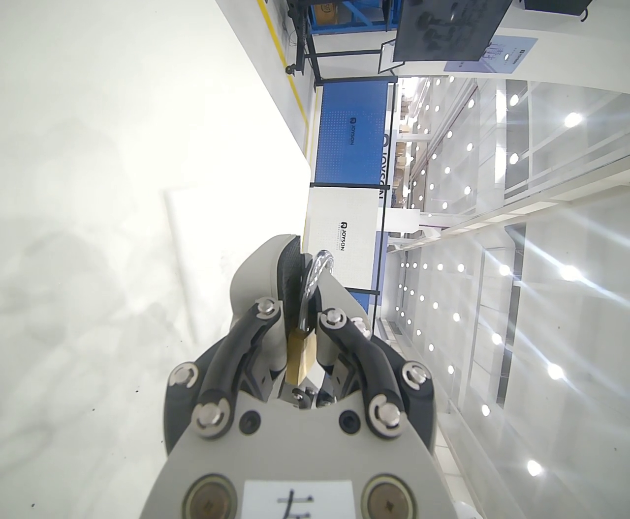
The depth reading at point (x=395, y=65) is 8.1 feet.
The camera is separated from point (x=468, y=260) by 15.9 feet.
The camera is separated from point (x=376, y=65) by 9.3 feet.
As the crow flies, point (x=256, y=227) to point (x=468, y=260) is 18.5 feet.
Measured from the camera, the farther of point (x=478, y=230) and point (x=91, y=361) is point (x=478, y=230).
